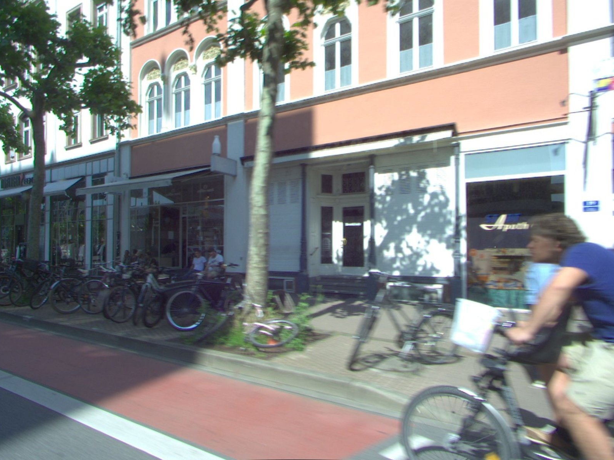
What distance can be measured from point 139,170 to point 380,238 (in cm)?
1044

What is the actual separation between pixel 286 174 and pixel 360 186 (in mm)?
5228

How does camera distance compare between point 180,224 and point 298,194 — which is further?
point 180,224

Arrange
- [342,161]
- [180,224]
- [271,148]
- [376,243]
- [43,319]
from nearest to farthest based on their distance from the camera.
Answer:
[271,148]
[43,319]
[376,243]
[342,161]
[180,224]

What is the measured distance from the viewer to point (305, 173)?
450 inches

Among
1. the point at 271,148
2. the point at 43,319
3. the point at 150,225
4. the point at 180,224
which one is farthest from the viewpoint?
the point at 150,225

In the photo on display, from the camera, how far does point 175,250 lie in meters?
15.1

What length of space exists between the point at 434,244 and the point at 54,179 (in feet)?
59.0

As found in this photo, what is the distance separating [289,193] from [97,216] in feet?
36.6

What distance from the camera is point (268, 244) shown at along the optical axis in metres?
6.02

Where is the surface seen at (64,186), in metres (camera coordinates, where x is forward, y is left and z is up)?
(16.84, 11.10, 1.93)

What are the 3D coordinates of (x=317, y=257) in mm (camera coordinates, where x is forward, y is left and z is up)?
(11850, -319, -836)

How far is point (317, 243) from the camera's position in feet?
39.0

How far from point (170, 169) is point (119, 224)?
3.47m

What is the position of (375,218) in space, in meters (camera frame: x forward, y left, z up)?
(10.45, -1.89, 0.30)

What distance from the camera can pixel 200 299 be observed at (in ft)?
21.2

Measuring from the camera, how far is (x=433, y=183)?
32.1 ft

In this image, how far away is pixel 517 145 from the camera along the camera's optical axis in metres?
8.70

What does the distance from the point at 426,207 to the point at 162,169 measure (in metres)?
10.0

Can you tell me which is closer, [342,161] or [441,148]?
[441,148]

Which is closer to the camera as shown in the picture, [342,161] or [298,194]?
[342,161]

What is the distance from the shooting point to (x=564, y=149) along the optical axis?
27.2 feet

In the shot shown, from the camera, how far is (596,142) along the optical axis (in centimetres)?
745
